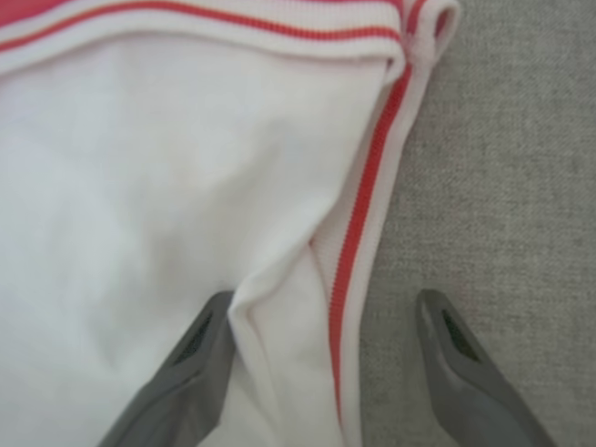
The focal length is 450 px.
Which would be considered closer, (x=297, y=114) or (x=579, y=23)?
(x=297, y=114)

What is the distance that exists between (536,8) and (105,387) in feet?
0.447

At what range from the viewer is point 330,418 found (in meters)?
0.086

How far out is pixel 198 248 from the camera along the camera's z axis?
9.2 cm

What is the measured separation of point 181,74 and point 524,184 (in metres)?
0.076

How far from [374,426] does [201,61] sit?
0.265 ft

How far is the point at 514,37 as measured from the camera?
0.111m

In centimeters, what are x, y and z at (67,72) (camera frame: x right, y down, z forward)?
(-4.7, -3.1, 9.9)

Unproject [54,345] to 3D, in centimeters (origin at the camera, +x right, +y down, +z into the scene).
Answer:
(-5.0, 2.5, 9.6)

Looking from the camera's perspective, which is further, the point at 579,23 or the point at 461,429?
the point at 579,23

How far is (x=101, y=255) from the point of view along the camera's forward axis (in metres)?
0.094

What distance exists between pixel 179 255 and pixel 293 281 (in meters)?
0.023

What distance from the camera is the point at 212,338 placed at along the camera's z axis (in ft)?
0.275

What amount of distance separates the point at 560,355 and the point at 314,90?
7.3 centimetres

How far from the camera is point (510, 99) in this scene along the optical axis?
10.5cm

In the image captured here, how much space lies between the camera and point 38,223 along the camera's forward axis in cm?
9.8

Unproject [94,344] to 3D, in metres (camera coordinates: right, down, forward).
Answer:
(-0.041, 0.025, 0.094)

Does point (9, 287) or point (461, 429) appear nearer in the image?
point (461, 429)

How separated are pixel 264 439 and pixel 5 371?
2.26 inches

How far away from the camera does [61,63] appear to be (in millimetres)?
98

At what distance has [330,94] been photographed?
0.085 m
